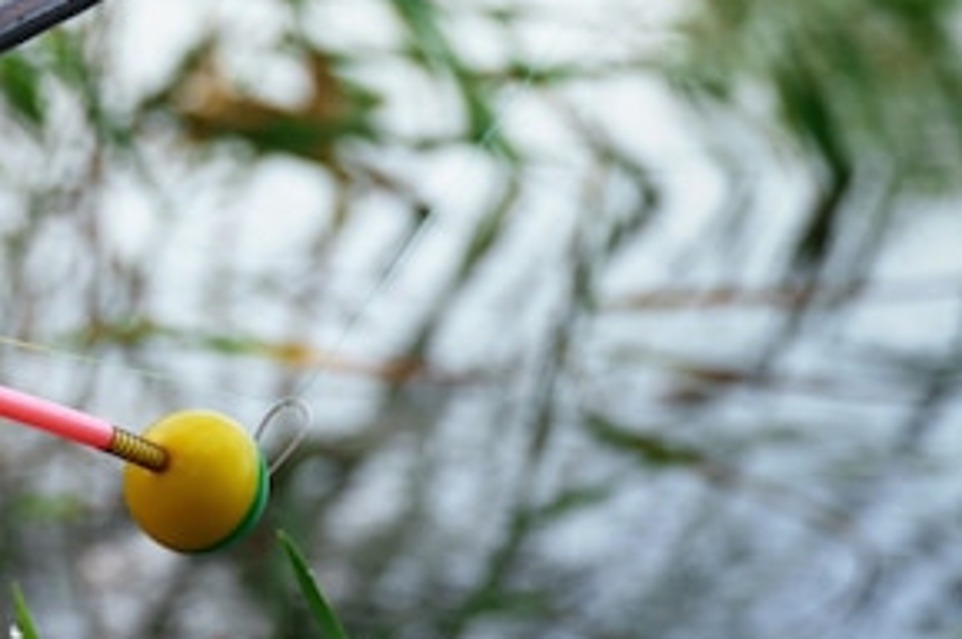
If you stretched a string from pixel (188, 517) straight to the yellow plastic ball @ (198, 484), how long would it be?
8 mm
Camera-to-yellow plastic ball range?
929 mm
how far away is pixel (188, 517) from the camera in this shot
932 mm
